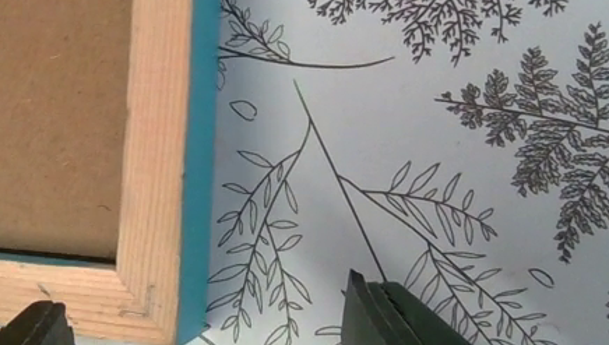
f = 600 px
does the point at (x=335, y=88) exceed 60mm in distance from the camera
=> yes
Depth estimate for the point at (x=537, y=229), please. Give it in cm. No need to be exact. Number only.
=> 13
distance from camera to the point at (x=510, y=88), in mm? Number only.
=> 135
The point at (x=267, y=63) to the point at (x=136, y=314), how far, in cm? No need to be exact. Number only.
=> 6
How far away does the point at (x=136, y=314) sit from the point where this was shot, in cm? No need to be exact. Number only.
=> 13
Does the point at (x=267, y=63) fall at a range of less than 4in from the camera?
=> no
